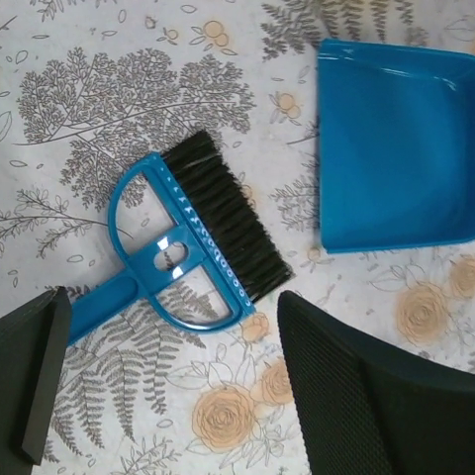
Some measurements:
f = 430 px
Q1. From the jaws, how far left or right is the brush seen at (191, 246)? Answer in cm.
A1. 1 centimetre right.

